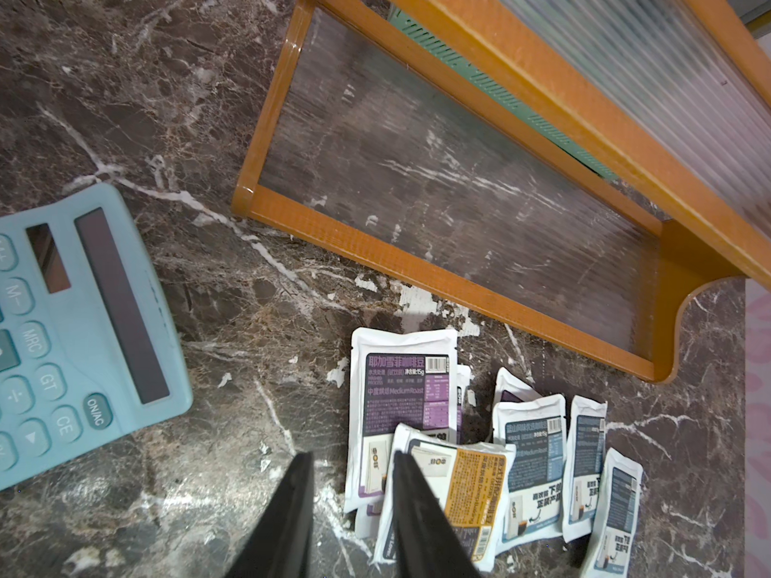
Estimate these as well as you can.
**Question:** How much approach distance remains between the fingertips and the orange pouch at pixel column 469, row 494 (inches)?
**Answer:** Around 3.6 in.

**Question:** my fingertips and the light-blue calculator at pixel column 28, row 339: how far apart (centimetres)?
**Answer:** Around 17.4 cm.

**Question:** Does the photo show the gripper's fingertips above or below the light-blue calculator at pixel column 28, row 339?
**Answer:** Below.

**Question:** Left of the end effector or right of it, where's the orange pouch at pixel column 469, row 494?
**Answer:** Right.

